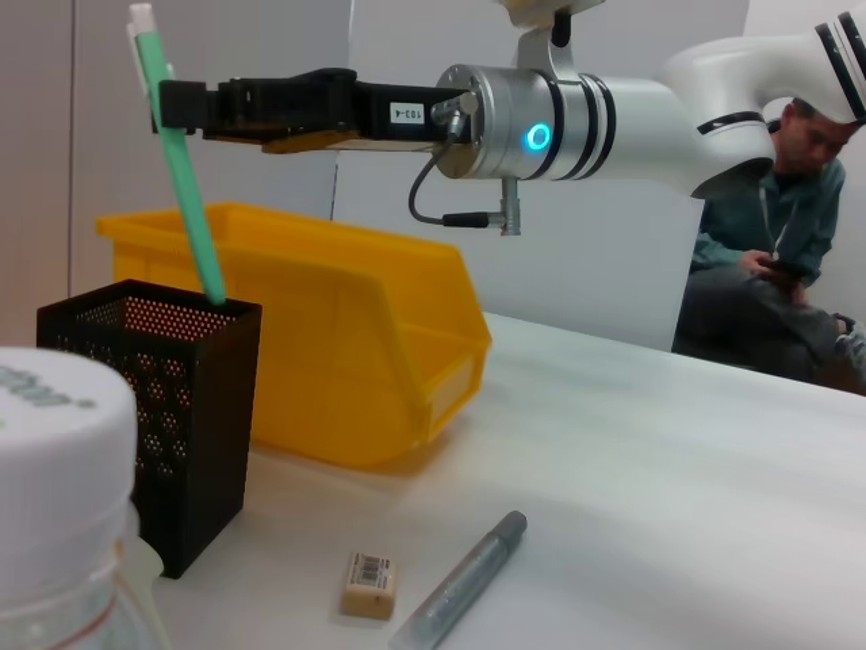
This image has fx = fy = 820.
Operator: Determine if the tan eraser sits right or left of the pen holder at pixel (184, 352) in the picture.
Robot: right
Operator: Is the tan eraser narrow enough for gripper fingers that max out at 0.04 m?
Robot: yep
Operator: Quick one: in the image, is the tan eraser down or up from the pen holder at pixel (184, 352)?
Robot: down
